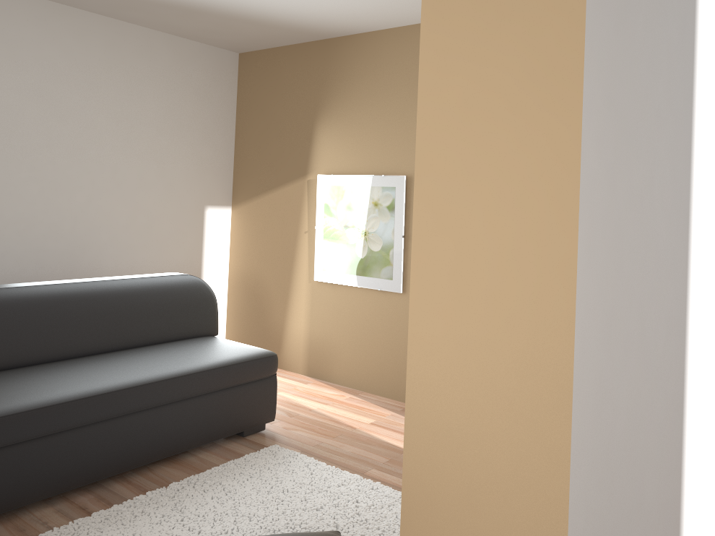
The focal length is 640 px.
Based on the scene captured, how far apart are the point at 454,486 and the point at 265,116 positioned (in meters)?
4.64

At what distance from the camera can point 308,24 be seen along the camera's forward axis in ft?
14.4

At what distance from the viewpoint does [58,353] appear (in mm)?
3342

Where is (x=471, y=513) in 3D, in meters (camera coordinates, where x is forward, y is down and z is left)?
(0.94, 0.34, -0.16)

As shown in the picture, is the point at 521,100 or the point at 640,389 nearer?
the point at 521,100

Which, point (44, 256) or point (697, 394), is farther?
point (44, 256)

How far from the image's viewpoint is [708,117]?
4.87ft

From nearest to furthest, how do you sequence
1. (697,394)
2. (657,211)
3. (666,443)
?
(657,211), (666,443), (697,394)

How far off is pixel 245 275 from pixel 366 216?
141 centimetres

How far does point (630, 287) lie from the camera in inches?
40.4

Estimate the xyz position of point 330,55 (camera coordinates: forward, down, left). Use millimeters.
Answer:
(4758, -1633, 209)

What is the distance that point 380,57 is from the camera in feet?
14.7

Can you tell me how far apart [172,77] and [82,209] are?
1.26m

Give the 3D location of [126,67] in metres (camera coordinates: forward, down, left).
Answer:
(4.57, -1.48, 1.72)

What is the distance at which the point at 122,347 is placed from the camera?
3628 mm

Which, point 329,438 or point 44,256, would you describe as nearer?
point 329,438

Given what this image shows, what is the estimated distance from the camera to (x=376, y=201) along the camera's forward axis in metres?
4.52

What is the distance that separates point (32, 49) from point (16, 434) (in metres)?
2.62

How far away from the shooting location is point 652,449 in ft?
3.93

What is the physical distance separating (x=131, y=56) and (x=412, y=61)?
2101mm

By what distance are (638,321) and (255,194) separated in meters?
4.52

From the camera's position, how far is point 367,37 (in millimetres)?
4529

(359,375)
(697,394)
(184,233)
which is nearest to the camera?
(697,394)
